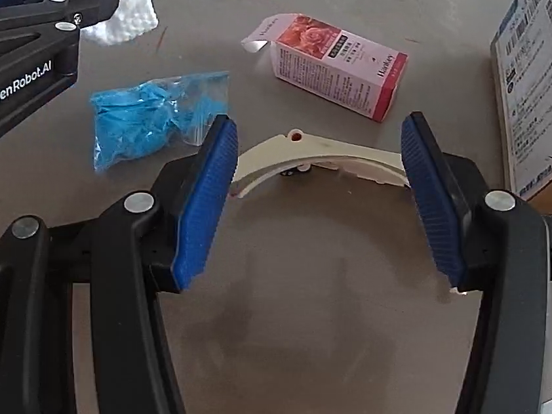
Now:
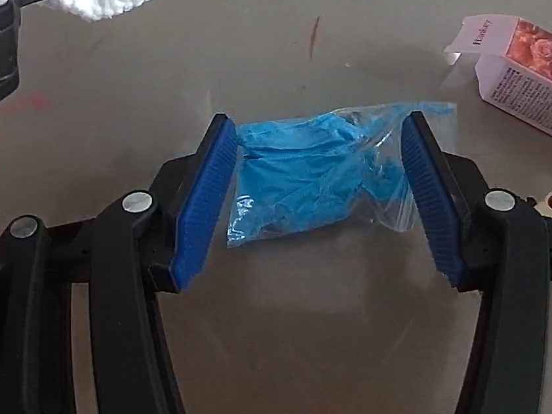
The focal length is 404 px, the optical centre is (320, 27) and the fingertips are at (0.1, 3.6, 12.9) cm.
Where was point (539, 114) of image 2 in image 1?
[315, 84]
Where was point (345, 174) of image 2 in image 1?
[161, 117]
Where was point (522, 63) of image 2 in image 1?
[289, 44]
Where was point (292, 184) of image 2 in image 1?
[129, 126]
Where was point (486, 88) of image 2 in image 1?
[275, 68]
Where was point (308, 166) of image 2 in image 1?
[138, 115]
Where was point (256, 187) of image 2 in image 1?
[109, 130]
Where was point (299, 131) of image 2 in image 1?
[129, 94]
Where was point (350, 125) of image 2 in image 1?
[160, 89]
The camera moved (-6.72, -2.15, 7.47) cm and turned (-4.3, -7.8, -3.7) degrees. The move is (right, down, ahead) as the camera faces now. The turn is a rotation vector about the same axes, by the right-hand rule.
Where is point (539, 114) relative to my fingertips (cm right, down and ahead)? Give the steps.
In image 1: (315, 84)
Lens distortion: too large to triangulate
Depth ≈ 15.1 cm
Right of the camera ≈ 9.3 cm
Down from the camera ≈ 3.7 cm
From the fingertips = (right, down, depth) - fingertips = (9.3, 3.7, 15.1) - (0.1, 3.6, 12.9) = (9.2, 0.1, 2.2) cm
Is that point where the fingertips would close? no
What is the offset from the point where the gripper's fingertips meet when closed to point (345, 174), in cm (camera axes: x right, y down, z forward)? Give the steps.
In image 1: (161, 117)
Lens distortion: too large to triangulate
Depth ≈ 12.7 cm
Right of the camera ≈ 0.8 cm
Down from the camera ≈ 4.8 cm
From the fingertips = (right, down, depth) - fingertips = (0.8, 4.8, 12.7) - (0.1, 3.6, 12.9) = (0.7, 1.2, -0.2) cm
Is that point where the fingertips would close? maybe
